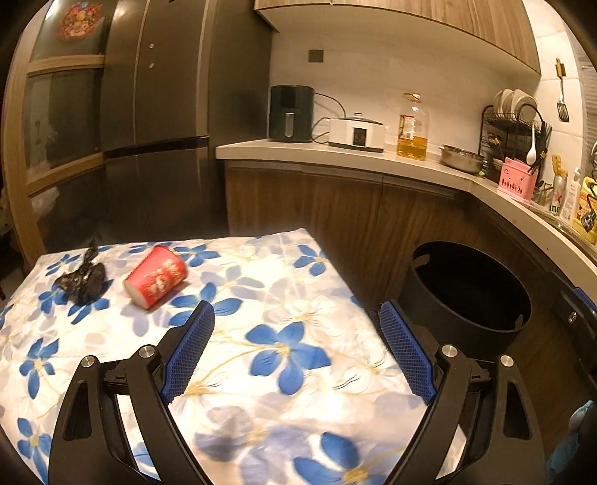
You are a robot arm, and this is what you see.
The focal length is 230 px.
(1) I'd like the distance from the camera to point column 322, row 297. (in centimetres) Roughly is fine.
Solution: Close to 34 centimetres.
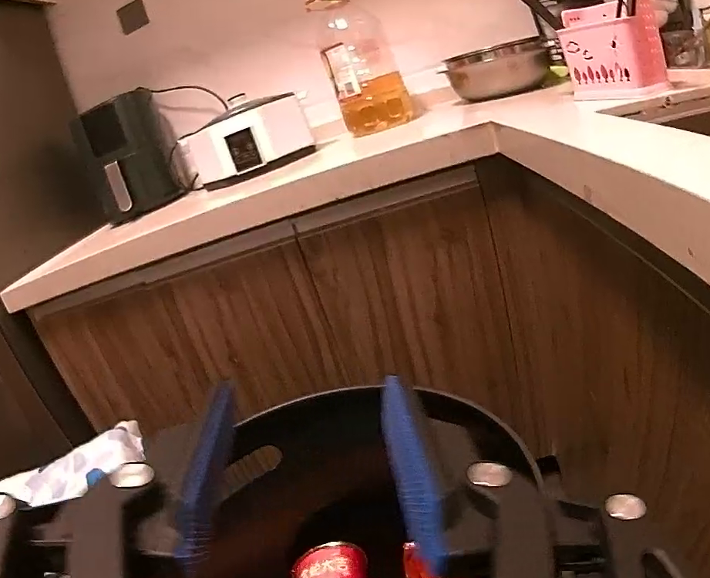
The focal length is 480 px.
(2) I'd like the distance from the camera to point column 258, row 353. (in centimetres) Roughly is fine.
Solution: Close to 81 centimetres.
